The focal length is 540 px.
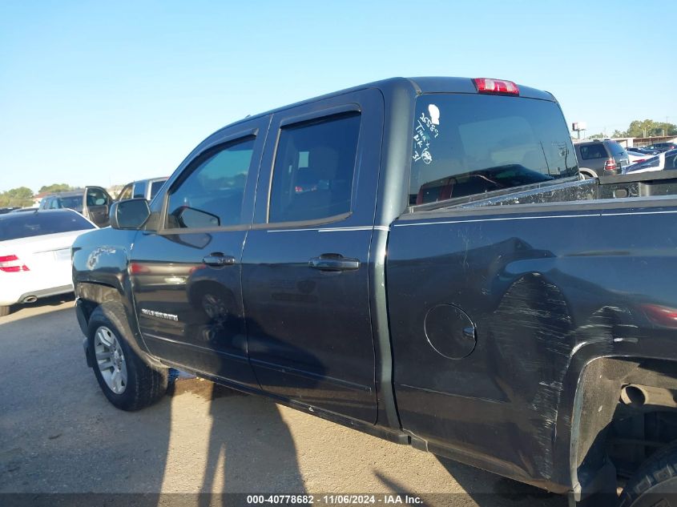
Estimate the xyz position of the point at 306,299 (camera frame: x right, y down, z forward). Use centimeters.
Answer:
(-15, 22, 260)

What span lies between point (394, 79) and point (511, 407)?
5.03 feet

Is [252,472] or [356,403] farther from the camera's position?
[252,472]

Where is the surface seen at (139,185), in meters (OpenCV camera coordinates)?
(-4.85, -1.66, 13.25)

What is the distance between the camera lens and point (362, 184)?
249 centimetres

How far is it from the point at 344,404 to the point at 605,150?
535 inches

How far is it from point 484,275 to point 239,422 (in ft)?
8.79

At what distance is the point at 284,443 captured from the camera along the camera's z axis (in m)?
3.65

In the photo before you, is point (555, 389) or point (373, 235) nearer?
point (555, 389)

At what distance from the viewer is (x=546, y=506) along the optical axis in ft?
8.98

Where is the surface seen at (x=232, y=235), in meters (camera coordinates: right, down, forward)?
(-0.60, -0.10, 3.09)

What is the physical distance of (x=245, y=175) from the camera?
10.4 ft

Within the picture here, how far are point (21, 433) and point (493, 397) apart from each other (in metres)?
3.75

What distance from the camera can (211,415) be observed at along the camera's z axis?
4.21 m

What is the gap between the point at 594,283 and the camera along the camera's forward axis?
1725 millimetres

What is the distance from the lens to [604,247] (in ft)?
5.65

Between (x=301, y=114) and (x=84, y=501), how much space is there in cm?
254

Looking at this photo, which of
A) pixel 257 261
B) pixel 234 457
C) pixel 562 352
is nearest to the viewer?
pixel 562 352

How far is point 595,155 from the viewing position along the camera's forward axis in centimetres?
1399

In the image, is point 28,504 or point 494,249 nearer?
point 494,249

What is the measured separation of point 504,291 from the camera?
1.93m

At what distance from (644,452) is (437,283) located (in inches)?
41.3

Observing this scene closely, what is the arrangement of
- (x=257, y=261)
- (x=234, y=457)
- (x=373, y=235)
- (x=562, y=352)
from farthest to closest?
(x=234, y=457), (x=257, y=261), (x=373, y=235), (x=562, y=352)
